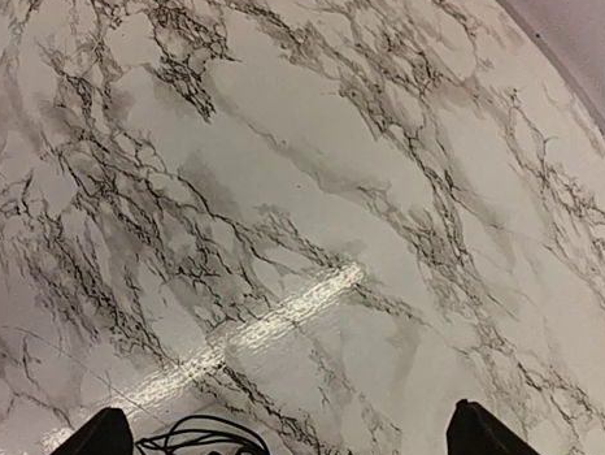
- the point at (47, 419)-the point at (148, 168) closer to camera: The point at (47, 419).
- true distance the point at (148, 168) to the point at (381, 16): 9.2 in.
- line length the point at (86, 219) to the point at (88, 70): 4.7 in.
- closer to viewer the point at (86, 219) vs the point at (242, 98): The point at (86, 219).
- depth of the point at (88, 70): 11.9 in.
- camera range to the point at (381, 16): 14.0 in.
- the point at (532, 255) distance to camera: 12.2 in.
